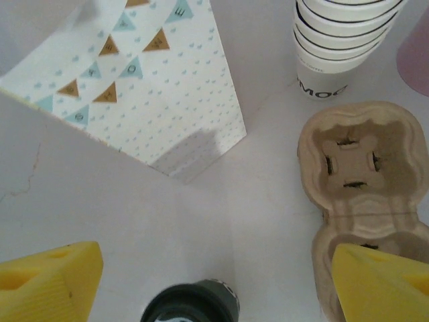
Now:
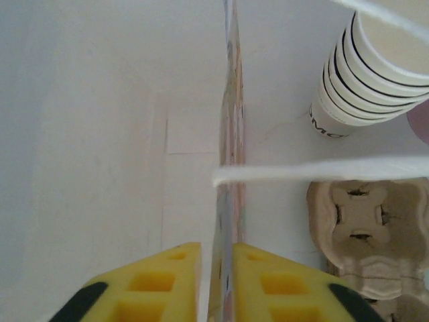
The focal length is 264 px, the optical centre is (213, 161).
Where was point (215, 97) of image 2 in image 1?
hidden
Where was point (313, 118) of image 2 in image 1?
[299, 81]
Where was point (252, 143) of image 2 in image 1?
[245, 115]
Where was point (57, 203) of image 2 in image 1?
[73, 188]
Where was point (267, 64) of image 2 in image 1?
[255, 42]
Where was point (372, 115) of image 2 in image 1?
[341, 53]
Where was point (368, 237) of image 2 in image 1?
[362, 184]
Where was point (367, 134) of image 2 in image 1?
[358, 92]
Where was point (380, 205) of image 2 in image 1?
[371, 152]
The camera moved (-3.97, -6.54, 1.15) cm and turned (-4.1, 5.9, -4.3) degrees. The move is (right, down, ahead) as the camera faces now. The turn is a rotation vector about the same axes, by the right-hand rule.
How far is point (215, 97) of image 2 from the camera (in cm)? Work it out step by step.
In image 1: hidden, so can't triangulate
Depth ≈ 37.6 cm
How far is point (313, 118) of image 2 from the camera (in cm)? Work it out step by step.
In image 1: (299, 81)
Lens distortion: small
Corrected for the turn = (299, 81) rotated by (4.1, -5.9, 4.3) degrees = (278, 68)
Shift in y = 68 − 118 = -50 px
Pixels from centre = 68 − 161 = -93 px
Depth = (focal length × move down − pixels from centre × move ahead) / shift = (264 × (-6.54) − (-93) × 1.15) / (-50) = (-1726.56 − (-106.95)) / (-50) = -1619.61 / (-50) = 32.4 cm
